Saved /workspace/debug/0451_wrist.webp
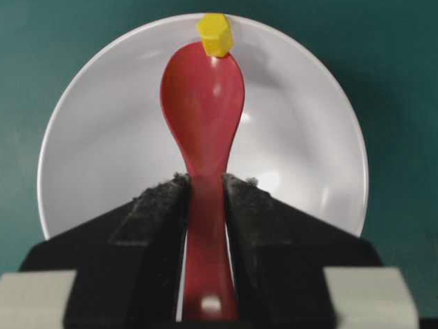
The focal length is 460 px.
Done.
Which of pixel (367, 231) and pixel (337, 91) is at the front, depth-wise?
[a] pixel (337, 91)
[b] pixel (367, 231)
a
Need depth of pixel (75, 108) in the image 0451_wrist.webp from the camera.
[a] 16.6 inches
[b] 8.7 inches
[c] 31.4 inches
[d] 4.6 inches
b
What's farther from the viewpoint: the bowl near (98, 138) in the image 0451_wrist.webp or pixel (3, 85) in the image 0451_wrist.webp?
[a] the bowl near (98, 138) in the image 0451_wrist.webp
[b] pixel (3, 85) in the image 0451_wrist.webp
b
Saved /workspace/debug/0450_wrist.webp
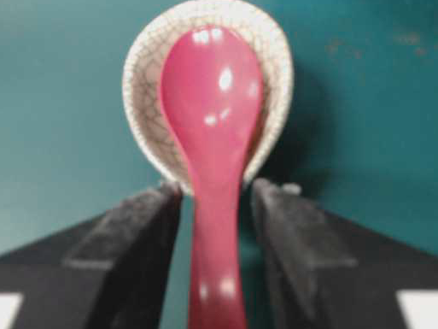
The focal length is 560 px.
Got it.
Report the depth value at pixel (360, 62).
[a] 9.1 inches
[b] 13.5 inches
a
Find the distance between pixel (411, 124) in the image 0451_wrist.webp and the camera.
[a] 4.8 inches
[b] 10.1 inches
b
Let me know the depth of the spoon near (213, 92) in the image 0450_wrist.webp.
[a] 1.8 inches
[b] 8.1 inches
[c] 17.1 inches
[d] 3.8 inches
b
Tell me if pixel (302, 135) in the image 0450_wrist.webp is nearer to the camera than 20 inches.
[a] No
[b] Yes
b
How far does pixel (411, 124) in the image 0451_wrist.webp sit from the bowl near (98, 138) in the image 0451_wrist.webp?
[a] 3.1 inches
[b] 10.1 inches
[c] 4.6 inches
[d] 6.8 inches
d
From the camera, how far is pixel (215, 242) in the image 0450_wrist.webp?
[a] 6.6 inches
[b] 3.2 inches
a
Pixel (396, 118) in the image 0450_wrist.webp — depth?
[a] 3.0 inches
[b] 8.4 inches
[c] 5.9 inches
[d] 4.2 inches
b
